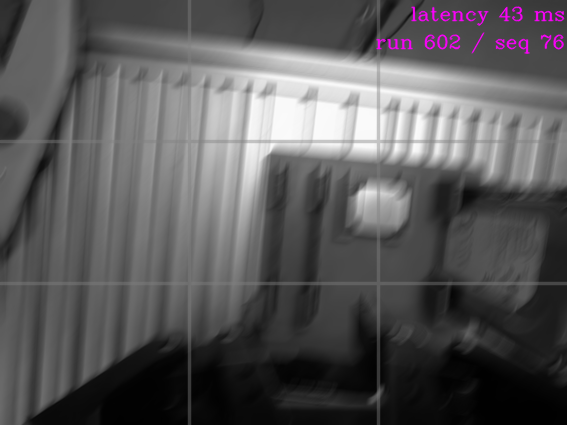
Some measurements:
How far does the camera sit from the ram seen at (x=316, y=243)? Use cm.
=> Approximately 32.7 cm.
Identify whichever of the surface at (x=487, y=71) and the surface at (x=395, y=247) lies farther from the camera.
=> The surface at (x=487, y=71) is deeper.
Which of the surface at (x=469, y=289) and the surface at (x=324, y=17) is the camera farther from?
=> The surface at (x=324, y=17), I'd say.
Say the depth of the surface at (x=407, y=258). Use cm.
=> It's about 33.6 cm away.
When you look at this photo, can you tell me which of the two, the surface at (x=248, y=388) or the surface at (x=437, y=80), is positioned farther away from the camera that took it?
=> The surface at (x=437, y=80) lies farther out.
